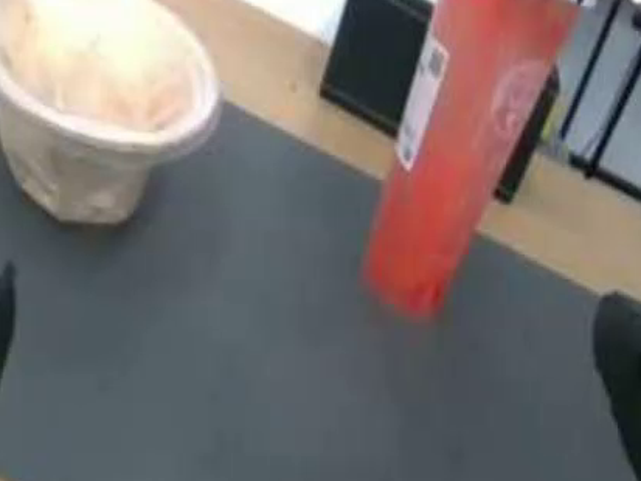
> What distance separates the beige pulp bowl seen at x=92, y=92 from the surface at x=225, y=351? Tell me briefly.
approx 0.181 m
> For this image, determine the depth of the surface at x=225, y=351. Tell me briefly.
Roughly 0.378 m.
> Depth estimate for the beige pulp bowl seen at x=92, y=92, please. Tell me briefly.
Around 0.479 m.
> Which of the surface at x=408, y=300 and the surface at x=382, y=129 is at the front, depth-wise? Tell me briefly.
Closer: the surface at x=408, y=300
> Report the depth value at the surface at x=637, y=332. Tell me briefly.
About 0.124 m.
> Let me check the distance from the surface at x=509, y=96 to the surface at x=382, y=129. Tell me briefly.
Straight line: 0.303 m.
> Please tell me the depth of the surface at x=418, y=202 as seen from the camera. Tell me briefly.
I'd say 0.460 m.
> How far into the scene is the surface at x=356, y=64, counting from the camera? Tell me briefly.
About 0.718 m from the camera.
